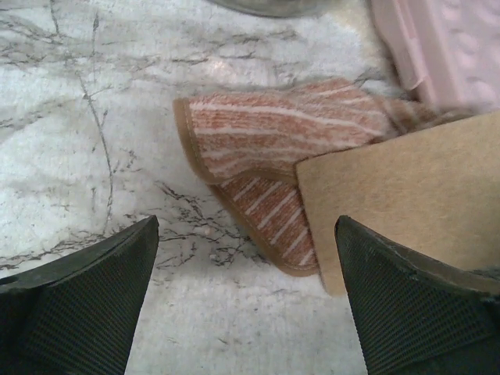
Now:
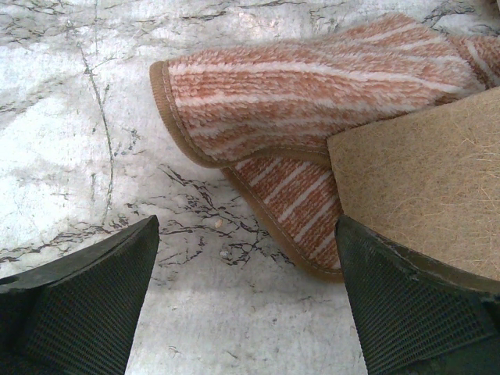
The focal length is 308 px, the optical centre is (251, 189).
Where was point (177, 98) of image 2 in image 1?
[196, 128]
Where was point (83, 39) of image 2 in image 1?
[81, 68]
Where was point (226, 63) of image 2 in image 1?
[232, 104]
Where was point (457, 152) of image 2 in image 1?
[384, 176]
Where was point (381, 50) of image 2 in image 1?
[333, 103]
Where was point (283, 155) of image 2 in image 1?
[260, 176]
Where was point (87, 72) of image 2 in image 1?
[85, 97]
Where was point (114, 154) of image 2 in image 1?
[113, 171]
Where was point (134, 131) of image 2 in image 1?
[131, 152]
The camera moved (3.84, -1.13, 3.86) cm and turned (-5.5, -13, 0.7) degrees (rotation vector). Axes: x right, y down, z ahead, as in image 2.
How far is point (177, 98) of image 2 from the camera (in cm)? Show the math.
Match in image 1: (196, 128)
Lens distortion: small
With the camera's turn undone = (196, 128) rotated by (5.5, 13, -0.7) degrees = (265, 98)
Parallax in x = 265 − 177 = 88 px
Pixels from centre = 265 − 251 = 14 px
Depth = (focal length × move right − pixels from centre × move ahead) ÷ parallax = (308 × 3.84 − 14 × 3.86) ÷ 88 = (1182.72 − 54.04) ÷ 88 = 1128.68 ÷ 88 = 12.8 cm
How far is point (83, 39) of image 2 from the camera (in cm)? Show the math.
Match in image 1: (81, 68)
Lens distortion: small
With the camera's turn undone = (81, 68) rotated by (5.5, 13, -0.7) degrees = (157, 47)
Parallax in x = 157 − 83 = 74 px
Pixels from centre = 157 − 251 = -94 px
Depth = (focal length × move right − pixels from centre × move ahead) ÷ parallax = (308 × 3.84 − (-94) × 3.86) ÷ 74 = (1182.72 − (-362.84)) ÷ 74 = 1545.56 ÷ 74 = 20.9 cm
